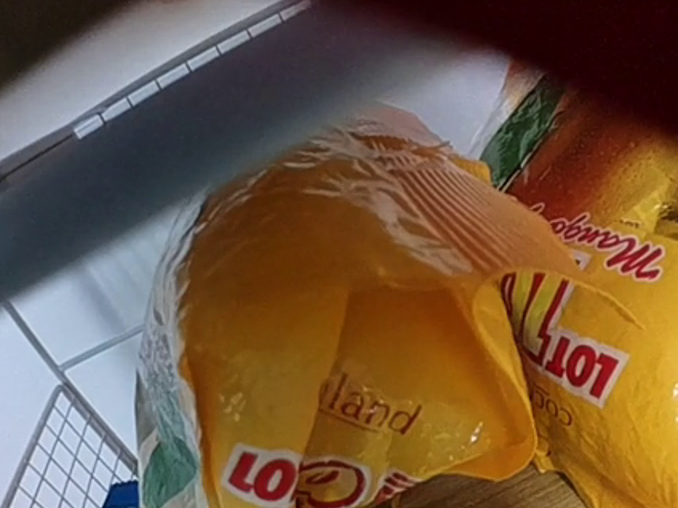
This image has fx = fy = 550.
Q1. The spot at (277,396) and the spot at (619,281): which of them is farther from the lens?
A1. the spot at (619,281)

Q2. From where this photo was taken, how far away is the spot at (346,425)?
A2. 0.087 m

Q3. Report the depth value at the spot at (648,398).
A3. 0.099 m

Q4. From where this photo was taken, how far away is the spot at (606,313)?
A4. 0.111 m

Q5. hey which is further back, the spot at (261,472) or the spot at (432,342)
A5. the spot at (432,342)

Q6. If you stretched a string from the spot at (261,472) straight to the spot at (606,313), how long would it be?
A6. 0.083 m

